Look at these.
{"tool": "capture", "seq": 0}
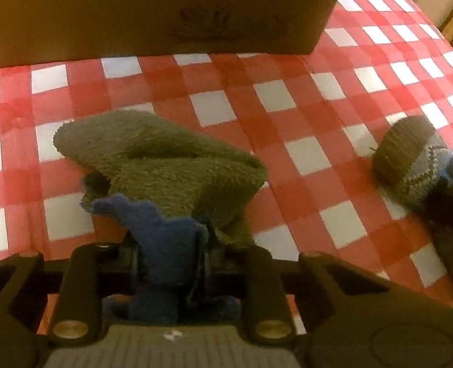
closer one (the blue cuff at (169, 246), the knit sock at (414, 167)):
blue cuff
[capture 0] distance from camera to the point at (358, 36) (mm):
317
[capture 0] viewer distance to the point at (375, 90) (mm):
285
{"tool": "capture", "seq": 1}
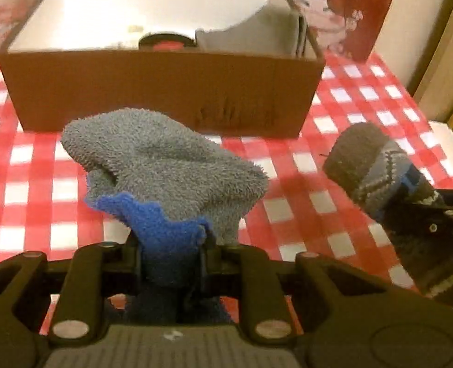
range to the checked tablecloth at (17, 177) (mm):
329
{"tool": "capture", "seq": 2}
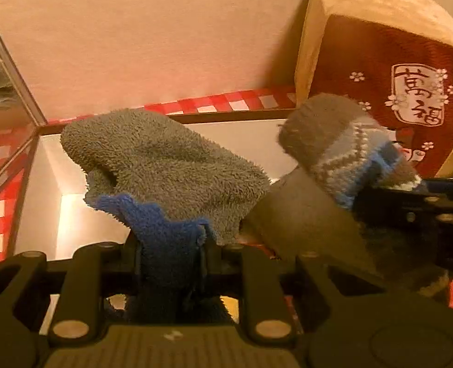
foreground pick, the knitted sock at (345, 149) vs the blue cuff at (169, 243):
blue cuff
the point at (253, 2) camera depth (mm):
471
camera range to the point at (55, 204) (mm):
363
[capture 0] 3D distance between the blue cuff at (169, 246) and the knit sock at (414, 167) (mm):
174
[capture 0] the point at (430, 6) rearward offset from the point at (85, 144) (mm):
649
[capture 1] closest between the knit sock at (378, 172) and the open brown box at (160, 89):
knit sock
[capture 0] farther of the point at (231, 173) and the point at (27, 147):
point at (27, 147)
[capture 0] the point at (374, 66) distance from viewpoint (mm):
301
